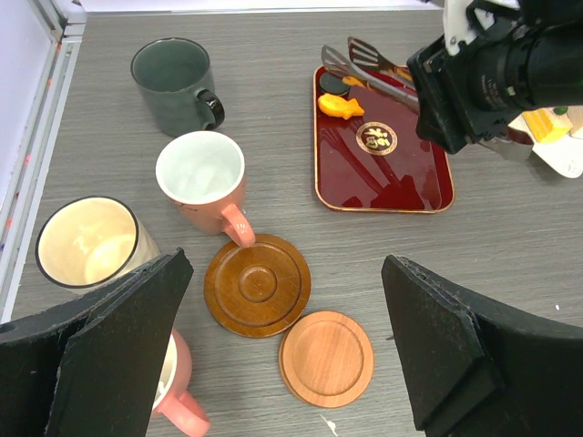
If a scanner read this picture from top to bottom, which of the dark mug at (170, 67) or the pink mug at (201, 164) would get scanned last? -> The pink mug.
Counting pixel rows from the top of the image, which of the cream mug at (94, 240) or the pink mug at (201, 164) has the lower row index? -> The pink mug.
When the pink mug at (201, 164) is spotted after the cream mug at (94, 240) during a straight side-to-side glance across the photo, toward which side, left or right, is the glance moving? -> Right.
Suppose the picture is rotated 270 degrees counterclockwise. Is the dark red tray at (404, 175) then in the top or bottom half? -> Bottom.
If a marble started at the dark red tray at (404, 175) and rolled straight toward the right edge of the photo, would it cross the photo's centre line? -> No.
